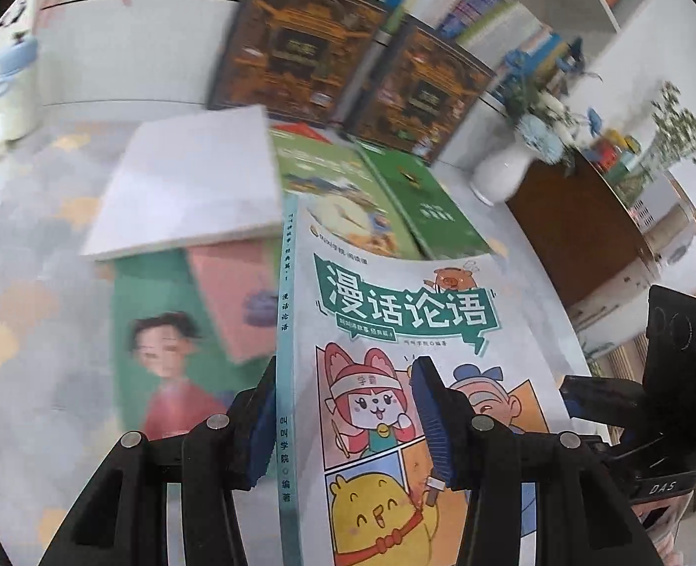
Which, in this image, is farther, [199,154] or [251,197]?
[199,154]

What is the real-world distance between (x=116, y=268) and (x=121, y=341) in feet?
0.202

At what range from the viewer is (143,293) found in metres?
0.192

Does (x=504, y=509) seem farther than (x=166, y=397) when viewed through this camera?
No

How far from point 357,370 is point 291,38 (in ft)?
1.349

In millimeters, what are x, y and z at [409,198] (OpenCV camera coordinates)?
(81, -111, 386)

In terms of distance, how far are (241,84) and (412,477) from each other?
18.54 inches

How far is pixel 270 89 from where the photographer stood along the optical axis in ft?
1.213

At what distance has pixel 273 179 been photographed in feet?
0.827

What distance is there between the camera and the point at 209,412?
174 millimetres

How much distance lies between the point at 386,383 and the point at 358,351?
19 millimetres

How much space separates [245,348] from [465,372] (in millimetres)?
137

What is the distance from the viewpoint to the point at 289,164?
0.300 metres

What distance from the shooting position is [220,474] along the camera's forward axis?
56 millimetres

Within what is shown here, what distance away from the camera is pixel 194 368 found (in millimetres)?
185

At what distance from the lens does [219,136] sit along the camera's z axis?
28.5 centimetres

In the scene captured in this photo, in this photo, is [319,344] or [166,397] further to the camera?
[166,397]

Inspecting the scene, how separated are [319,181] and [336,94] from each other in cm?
20.8

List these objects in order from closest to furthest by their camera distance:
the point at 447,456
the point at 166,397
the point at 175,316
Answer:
the point at 447,456, the point at 166,397, the point at 175,316

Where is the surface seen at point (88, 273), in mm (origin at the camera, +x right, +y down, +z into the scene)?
(-202, -8, 174)

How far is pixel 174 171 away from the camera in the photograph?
0.245 metres

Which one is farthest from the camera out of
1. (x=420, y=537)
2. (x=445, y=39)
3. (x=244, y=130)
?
(x=445, y=39)

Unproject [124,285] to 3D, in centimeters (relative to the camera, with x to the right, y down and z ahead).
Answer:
(-17.0, 0.2, 18.7)
